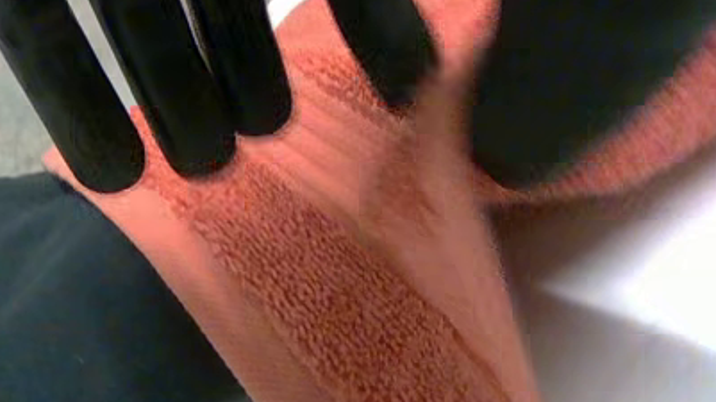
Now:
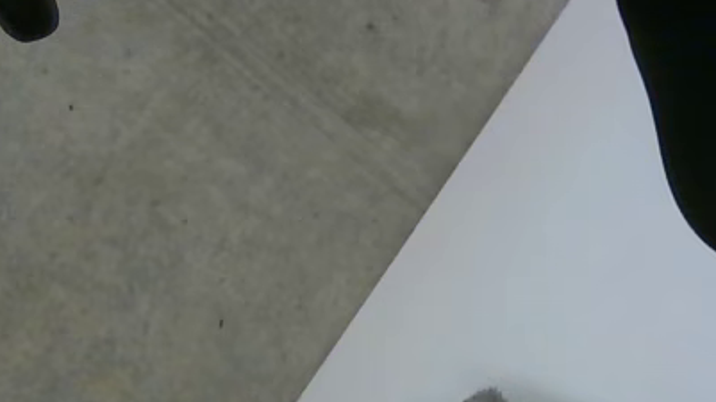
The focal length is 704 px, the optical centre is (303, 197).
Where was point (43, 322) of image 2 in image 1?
out of view
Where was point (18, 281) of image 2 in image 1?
out of view
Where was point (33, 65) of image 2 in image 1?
out of view
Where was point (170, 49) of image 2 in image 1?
out of view
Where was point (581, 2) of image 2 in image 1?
out of view
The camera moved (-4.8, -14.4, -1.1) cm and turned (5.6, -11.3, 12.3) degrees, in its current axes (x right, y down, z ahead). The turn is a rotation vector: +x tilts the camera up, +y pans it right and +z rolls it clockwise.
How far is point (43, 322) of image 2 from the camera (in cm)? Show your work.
In image 1: out of view, so can't triangulate
Depth ≈ 58.6 cm
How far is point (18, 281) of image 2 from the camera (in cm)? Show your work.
In image 1: out of view, so can't triangulate
Depth ≈ 58.2 cm
